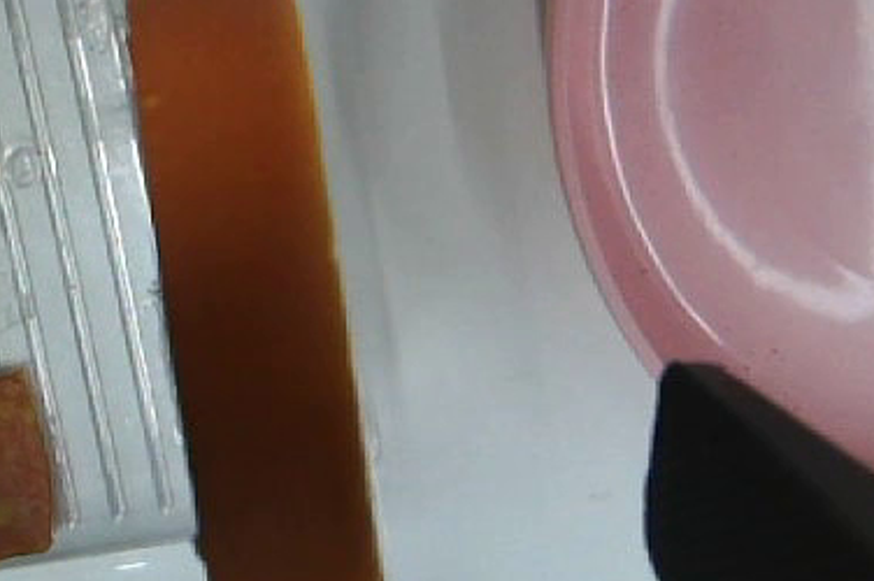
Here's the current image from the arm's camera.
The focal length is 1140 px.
With respect to the gripper tips, the lateral displacement of the plate located at (803,1) is 0.11 meters right.
Along the tool axis, the plate located at (803,1) sits beyond the tool tip by 0.13 meters.
